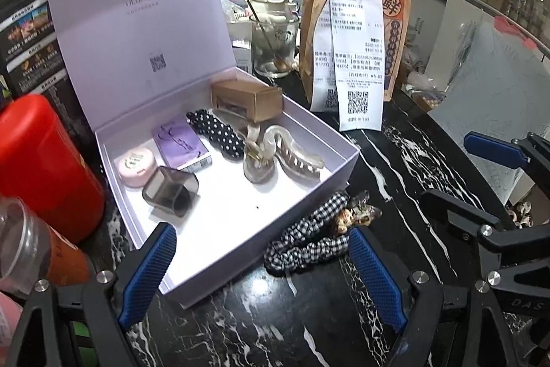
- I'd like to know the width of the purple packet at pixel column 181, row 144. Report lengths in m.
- 0.051m.
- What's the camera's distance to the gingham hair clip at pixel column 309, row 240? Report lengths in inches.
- 8.2in.
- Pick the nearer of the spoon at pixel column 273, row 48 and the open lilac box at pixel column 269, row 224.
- The open lilac box.
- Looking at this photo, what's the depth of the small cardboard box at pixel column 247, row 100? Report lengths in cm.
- 27.8cm.
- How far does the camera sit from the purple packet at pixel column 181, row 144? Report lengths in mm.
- 291mm.
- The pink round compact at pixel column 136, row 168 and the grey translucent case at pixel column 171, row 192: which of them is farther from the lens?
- The pink round compact.
